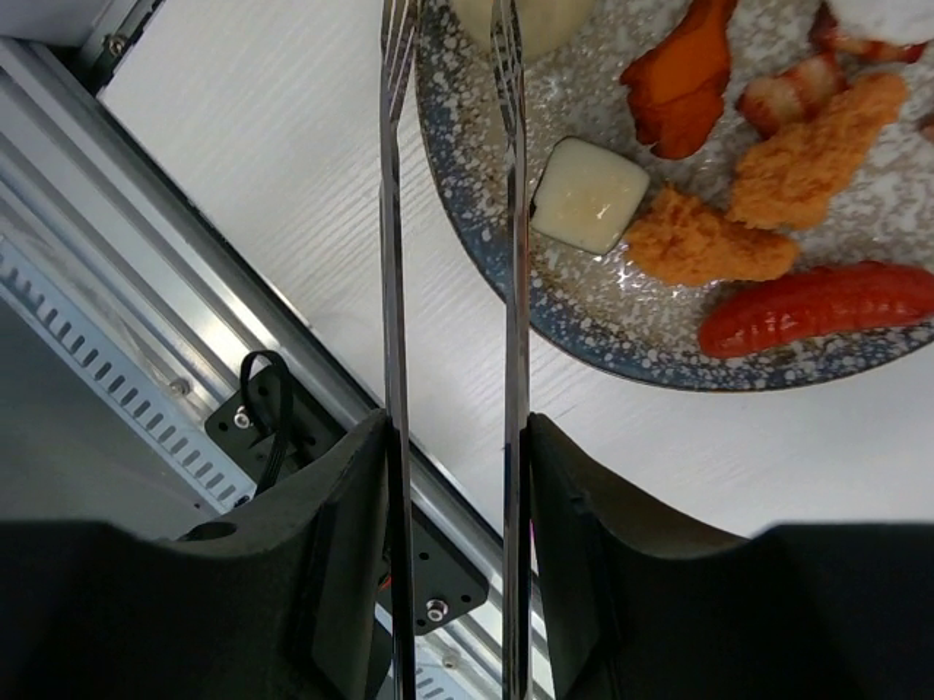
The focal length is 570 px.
The along-axis distance from the fingertips to the food located at (679,80) works out to 134 millimetres.
The horizontal offset in the image from the tool tip to the speckled plate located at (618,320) is 73 millimetres right.
Laterally, the food located at (679,80) lies away from the gripper tips by 80 millimetres right.
